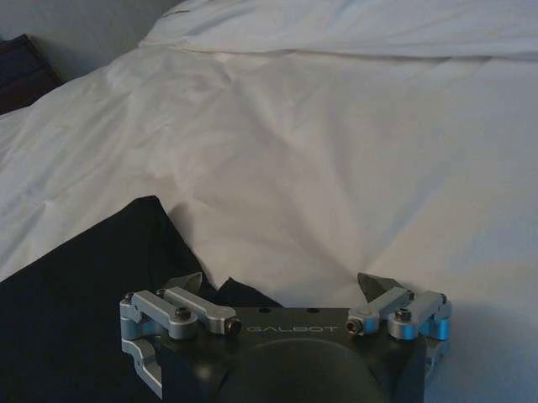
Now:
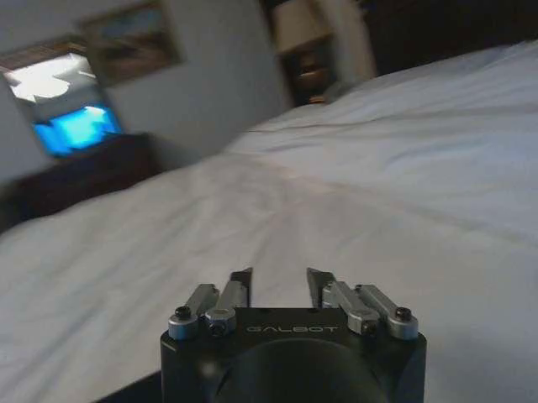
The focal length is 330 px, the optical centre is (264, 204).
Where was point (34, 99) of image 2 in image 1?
out of view
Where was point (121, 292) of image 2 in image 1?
[58, 201]
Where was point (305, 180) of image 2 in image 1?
[241, 58]
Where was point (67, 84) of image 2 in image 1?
out of view
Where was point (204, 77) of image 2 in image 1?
out of view
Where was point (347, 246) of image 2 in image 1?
[305, 104]
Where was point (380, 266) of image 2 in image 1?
[344, 114]
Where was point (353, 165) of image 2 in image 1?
[295, 25]
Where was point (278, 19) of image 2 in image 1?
out of view
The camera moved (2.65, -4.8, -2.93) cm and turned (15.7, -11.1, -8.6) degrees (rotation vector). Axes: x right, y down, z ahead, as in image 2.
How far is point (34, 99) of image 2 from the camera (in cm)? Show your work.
In image 1: out of view, so can't triangulate
Depth by eye ≈ 295.1 cm
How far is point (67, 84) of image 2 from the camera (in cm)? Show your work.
In image 1: out of view, so can't triangulate
Depth by eye ≈ 299.8 cm
